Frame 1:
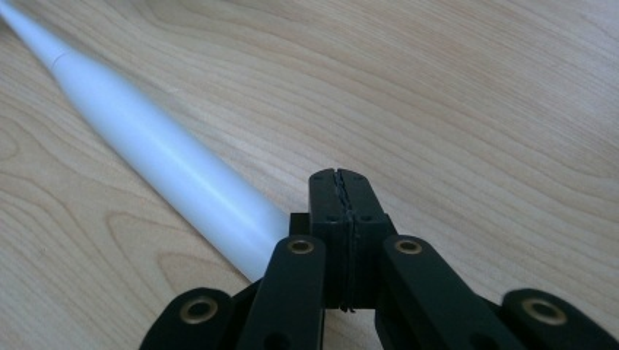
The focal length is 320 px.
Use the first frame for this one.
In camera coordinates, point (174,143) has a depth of 0.128m.
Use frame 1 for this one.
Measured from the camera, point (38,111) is 0.145m away.
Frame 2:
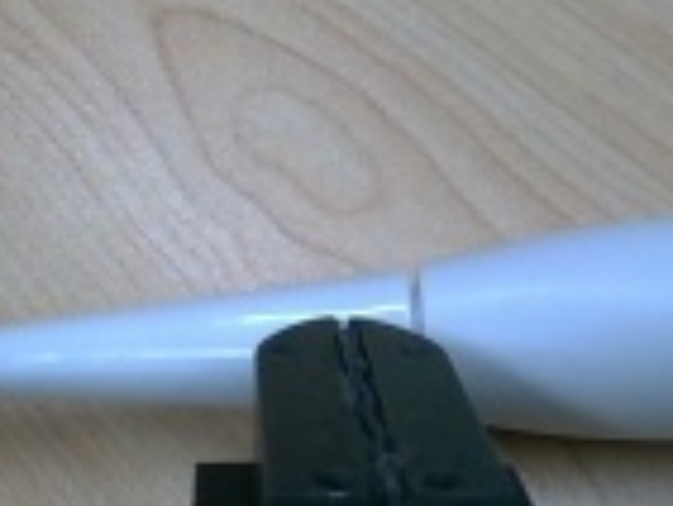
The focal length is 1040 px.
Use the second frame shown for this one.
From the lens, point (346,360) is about 0.092m away.
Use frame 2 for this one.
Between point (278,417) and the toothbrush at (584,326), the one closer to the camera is point (278,417).
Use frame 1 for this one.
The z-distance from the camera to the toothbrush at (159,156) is 0.125m.
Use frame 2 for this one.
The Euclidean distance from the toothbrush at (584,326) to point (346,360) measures 0.029m.
